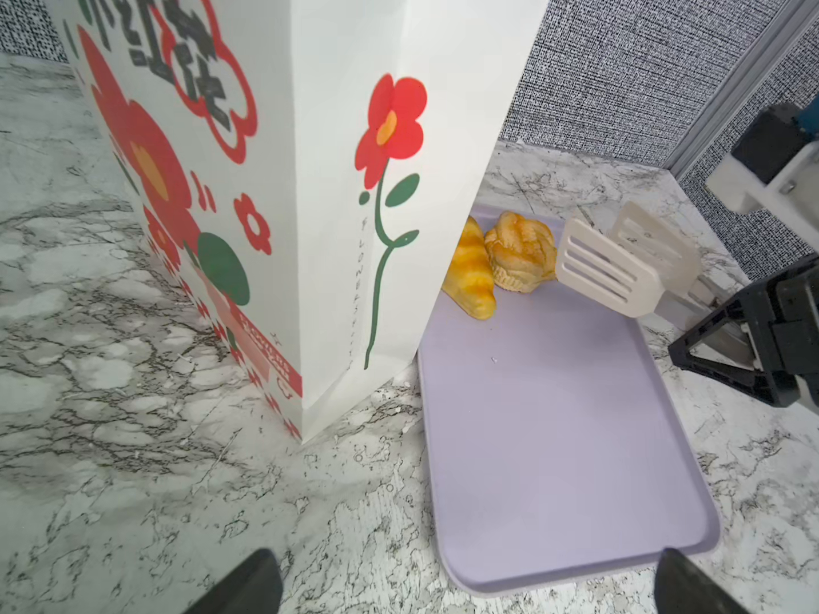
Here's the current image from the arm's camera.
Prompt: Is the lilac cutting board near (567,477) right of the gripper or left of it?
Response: right

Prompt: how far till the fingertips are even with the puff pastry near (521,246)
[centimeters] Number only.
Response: 33.8

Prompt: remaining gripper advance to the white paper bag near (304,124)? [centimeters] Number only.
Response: 5.7

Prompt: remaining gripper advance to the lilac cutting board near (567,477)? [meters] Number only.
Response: 0.187

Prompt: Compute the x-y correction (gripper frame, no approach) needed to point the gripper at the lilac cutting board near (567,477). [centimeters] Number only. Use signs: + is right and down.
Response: (+9.2, +14.9)

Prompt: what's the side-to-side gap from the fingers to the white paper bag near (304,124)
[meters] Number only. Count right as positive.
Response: -0.042

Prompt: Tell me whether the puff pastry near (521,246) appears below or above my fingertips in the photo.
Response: above

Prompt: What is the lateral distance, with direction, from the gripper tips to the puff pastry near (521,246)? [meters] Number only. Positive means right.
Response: +0.065

